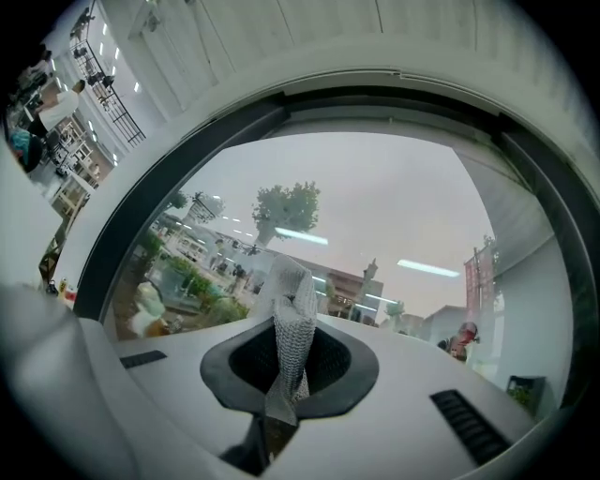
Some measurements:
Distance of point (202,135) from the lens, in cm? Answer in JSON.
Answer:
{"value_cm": 46.8}
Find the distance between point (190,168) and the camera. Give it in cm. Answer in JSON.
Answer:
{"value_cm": 47.5}
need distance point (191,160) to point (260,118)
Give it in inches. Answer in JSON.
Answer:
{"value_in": 20.9}
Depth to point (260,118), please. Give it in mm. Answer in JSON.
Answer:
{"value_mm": 708}
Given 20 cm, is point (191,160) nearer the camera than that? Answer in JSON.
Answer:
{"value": false}
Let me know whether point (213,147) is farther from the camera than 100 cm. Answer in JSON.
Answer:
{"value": false}
